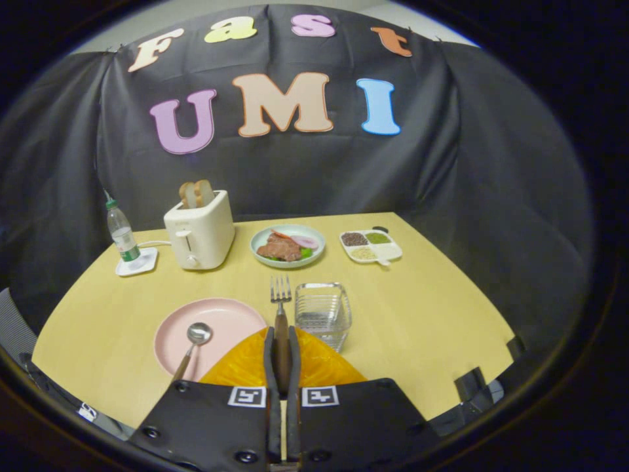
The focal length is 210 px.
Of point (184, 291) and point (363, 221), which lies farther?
point (363, 221)

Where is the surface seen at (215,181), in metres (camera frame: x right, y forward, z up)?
(-0.388, 0.767, 0.257)

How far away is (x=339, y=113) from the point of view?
0.702m

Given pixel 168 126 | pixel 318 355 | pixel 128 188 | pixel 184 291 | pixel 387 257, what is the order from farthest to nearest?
pixel 128 188, pixel 168 126, pixel 387 257, pixel 184 291, pixel 318 355

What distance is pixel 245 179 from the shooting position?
78.9cm

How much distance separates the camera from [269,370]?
7.9 cm

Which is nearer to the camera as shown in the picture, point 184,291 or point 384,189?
point 184,291

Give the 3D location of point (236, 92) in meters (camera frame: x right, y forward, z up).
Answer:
(-0.259, 0.586, 0.627)

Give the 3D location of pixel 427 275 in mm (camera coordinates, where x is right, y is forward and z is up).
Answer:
(295, 491, -109)

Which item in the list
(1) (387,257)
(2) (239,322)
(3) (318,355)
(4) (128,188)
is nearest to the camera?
(3) (318,355)

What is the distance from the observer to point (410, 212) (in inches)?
36.19

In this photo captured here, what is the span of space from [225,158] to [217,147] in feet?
0.201

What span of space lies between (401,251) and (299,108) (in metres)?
0.666

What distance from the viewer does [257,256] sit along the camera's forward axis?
52.0cm

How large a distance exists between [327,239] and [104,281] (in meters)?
0.716

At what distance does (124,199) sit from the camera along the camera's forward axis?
0.678 m

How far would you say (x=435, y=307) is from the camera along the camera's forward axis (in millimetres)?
386

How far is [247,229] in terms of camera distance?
719mm

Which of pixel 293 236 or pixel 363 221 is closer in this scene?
pixel 293 236

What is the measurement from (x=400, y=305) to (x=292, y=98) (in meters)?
0.825

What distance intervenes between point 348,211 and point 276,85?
0.664 meters

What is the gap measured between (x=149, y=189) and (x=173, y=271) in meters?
0.531

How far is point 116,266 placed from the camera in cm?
46.2
